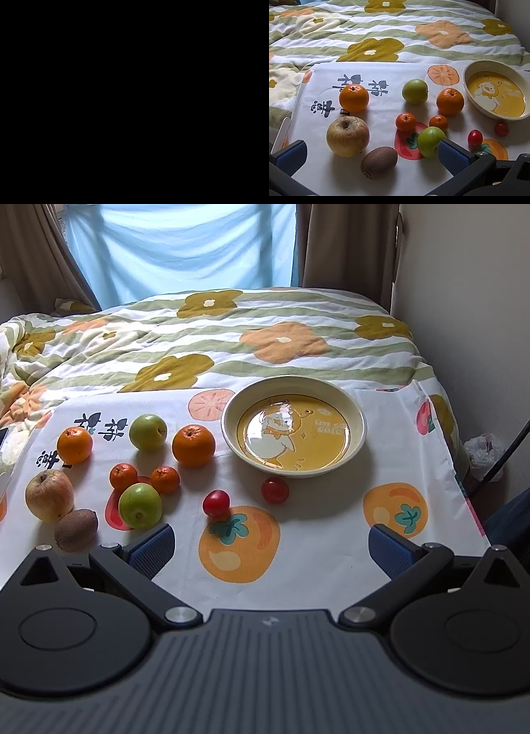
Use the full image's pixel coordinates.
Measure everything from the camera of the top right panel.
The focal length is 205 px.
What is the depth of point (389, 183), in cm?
31.2
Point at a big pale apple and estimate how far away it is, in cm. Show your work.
Pixel: (347, 137)
Edges: (337, 155), (358, 117)
Apparent size = sqrt((358 - 337)^2 + (155 - 117)^2) = 43 px
Actual size: about 7.2 cm
Depth = focal length * actual size / apparent size = 205 * 7.2 / 43 = 34.3 cm
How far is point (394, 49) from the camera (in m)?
0.867
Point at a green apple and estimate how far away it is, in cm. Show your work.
Pixel: (431, 141)
Edges: (422, 155), (437, 127)
Apparent size = sqrt((437 - 422)^2 + (155 - 127)^2) = 32 px
Actual size: about 5.2 cm
Depth = focal length * actual size / apparent size = 205 * 5.2 / 32 = 33.3 cm
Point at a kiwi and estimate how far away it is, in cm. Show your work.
Pixel: (379, 161)
Edges: (369, 152), (388, 172)
Apparent size = sqrt((388 - 369)^2 + (172 - 152)^2) = 28 px
Actual size: about 4.4 cm
Depth = focal length * actual size / apparent size = 205 * 4.4 / 28 = 32.2 cm
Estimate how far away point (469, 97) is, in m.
0.397
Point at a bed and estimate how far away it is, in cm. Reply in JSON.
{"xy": [375, 34], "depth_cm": 97.6}
